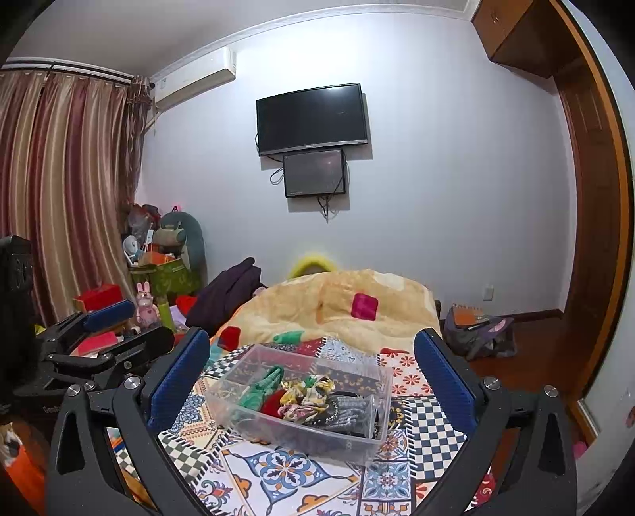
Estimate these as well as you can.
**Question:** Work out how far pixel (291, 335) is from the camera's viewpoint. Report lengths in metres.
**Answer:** Its depth is about 0.688 metres.

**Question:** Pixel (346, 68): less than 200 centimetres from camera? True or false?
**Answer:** True

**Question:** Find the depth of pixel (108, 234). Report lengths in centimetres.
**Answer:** Looks like 142.1 centimetres.

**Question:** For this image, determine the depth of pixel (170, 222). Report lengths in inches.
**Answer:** Maybe 69.8 inches.

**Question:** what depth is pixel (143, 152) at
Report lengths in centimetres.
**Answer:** Close to 183.4 centimetres.

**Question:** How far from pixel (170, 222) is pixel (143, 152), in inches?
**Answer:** roughly 35.8 inches

